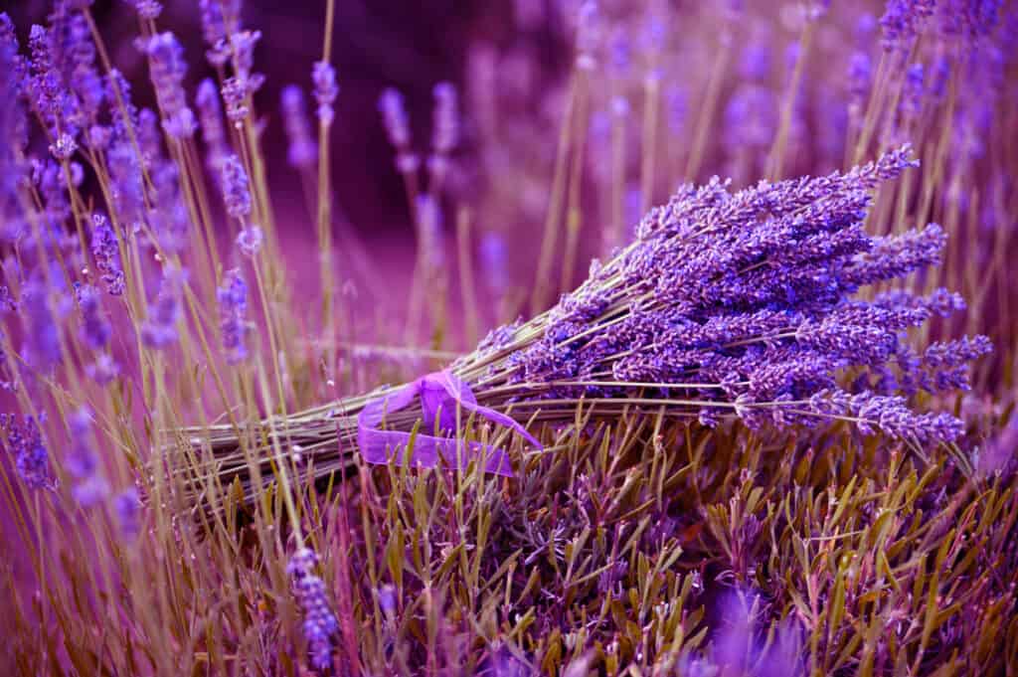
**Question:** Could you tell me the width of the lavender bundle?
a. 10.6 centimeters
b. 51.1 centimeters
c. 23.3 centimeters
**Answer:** a

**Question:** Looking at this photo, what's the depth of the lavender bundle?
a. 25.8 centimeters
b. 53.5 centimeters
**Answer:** b

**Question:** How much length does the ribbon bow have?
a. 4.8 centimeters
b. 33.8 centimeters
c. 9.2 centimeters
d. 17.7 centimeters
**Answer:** c

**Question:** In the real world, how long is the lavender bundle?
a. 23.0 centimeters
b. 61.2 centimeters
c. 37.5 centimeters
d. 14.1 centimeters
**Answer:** c

